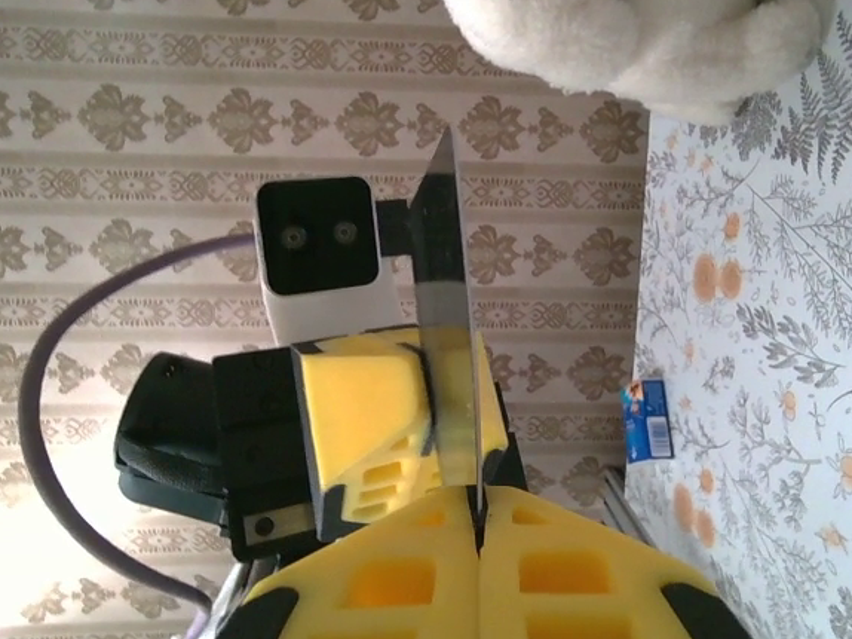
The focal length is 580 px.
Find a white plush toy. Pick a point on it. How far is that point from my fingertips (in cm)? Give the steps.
Where the fingertips would meet: pixel (477, 516), depth ≈ 9.3 cm
White plush toy: pixel (655, 21), depth ≈ 33.5 cm
Forward = object depth - fingertip depth = 33.5 - 9.3 = 24.2 cm
Right of the fingertips ≈ 10.6 cm
Down from the fingertips ≈ -19.5 cm
Total distance = sqrt(forward^2 + right^2 + down^2) = sqrt(24.2^2 + 10.6^2 + (-19.5)^2) = 32.8 cm
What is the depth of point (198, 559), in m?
0.706
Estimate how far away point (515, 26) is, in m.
0.334
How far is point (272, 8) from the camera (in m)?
0.606
